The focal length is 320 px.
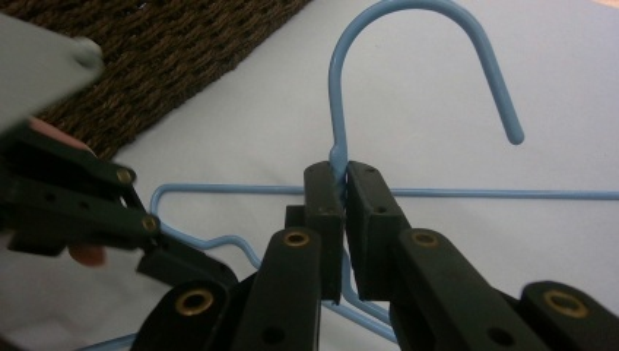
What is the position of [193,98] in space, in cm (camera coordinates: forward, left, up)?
(25.8, 9.4, 6.2)

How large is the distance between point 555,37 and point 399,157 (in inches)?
6.91

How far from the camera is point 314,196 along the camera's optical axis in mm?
88

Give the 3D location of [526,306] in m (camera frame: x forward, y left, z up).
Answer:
(0.056, -0.038, -0.023)

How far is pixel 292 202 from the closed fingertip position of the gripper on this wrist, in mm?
98

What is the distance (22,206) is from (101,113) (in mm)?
131

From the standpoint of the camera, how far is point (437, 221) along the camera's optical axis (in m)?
0.193

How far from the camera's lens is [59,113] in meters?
0.191

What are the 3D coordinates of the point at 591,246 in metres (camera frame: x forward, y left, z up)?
(0.178, -0.160, -0.040)

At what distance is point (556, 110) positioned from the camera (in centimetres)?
22.3

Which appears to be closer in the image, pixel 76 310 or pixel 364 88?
pixel 76 310

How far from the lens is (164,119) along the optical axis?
251mm

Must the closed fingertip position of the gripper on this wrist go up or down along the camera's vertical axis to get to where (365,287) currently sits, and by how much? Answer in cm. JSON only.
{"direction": "down", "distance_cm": 2.2}

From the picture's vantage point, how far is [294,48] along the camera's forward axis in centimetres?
27.6

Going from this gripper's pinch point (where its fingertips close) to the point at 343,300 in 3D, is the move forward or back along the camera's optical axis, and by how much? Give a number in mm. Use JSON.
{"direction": "forward", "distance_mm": 64}

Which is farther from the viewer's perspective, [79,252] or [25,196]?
[79,252]

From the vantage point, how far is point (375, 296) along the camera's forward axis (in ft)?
0.264

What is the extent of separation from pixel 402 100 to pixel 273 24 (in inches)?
5.25

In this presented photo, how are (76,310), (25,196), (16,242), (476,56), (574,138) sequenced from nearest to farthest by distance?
(25,196), (16,242), (76,310), (574,138), (476,56)

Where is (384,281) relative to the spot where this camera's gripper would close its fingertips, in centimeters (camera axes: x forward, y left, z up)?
(-3.3, -1.0, -2.0)

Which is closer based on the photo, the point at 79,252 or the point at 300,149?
the point at 79,252

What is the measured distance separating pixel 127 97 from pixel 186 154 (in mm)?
54

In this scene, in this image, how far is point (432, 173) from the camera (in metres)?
0.209

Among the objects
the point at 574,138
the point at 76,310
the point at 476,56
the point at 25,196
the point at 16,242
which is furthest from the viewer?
the point at 476,56

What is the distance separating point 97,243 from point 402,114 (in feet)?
0.656

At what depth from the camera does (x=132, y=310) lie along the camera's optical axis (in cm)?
18.4

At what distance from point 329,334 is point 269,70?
20.3cm
